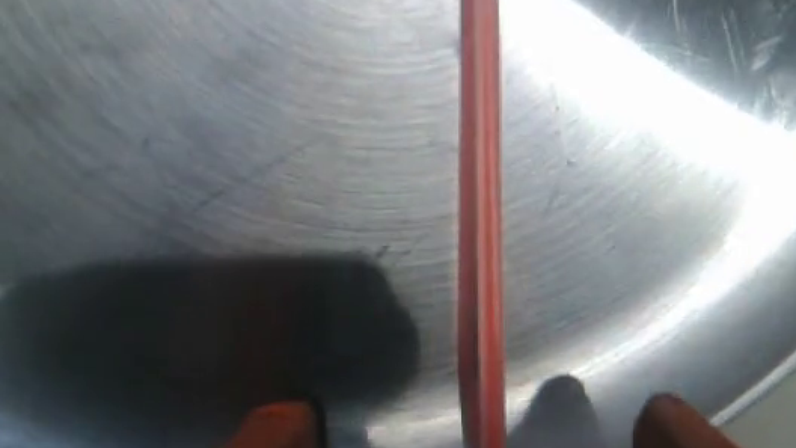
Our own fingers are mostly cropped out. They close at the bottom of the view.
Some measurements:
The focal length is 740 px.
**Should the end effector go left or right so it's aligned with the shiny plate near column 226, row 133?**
The shiny plate near column 226, row 133? left.

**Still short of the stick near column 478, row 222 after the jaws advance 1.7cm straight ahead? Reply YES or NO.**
YES

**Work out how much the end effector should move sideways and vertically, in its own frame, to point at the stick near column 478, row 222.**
It's 0.2cm left and 2.5cm up in the gripper's frame.

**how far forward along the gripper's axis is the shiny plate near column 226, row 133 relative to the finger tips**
Still 3.2cm.

